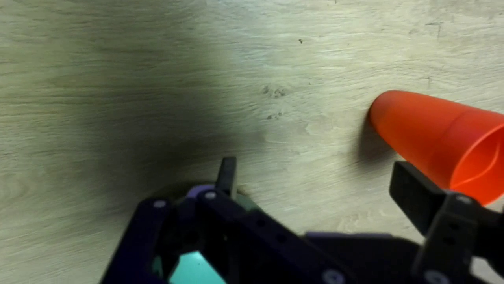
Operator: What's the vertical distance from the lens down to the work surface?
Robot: It's 27.2 centimeters up.
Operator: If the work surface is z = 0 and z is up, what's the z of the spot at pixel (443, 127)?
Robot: It's 9.7 centimeters up.
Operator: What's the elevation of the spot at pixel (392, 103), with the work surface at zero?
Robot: Its height is 2.7 centimeters.
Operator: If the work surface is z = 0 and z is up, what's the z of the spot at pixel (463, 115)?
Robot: It's 10.0 centimeters up.
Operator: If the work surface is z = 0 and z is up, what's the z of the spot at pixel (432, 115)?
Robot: It's 7.8 centimeters up.
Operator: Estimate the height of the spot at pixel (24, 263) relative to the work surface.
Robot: Its height is 0.0 centimeters.
